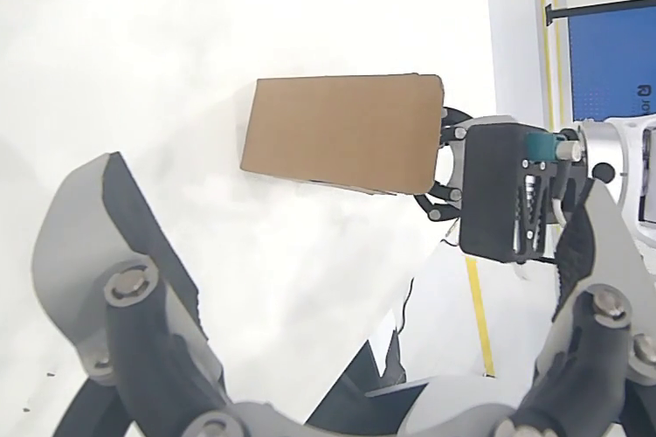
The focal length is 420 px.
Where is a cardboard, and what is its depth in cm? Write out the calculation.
Position in the image: (342, 130)
Opposite edges: (339, 185), (345, 76)
Size in the image = √((345 − 339)² + (185 − 76)²) = 109 px
True size ≈ 7.9 cm
Distance from the camera = focal length × true size ÷ size in the image = 420 × 7.9 ÷ 109 = 30.4 cm
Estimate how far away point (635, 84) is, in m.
2.87
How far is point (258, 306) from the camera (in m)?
0.39
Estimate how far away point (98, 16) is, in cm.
25.5
